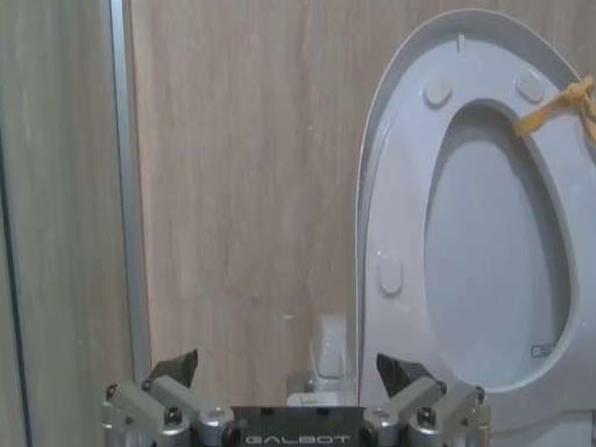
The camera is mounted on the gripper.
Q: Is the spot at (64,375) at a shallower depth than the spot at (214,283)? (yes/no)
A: Yes
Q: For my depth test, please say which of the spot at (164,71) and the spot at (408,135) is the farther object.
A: The more distant is the spot at (164,71).
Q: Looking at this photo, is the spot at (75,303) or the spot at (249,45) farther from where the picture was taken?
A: The spot at (249,45) is further away.
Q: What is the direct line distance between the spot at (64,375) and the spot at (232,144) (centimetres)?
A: About 46.1 centimetres, straight-line.
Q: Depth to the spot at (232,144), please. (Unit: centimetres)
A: I'd say 81.8 centimetres.
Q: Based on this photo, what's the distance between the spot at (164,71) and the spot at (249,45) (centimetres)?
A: About 18.7 centimetres.
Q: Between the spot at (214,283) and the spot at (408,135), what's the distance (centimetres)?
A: 49.1 centimetres or so.
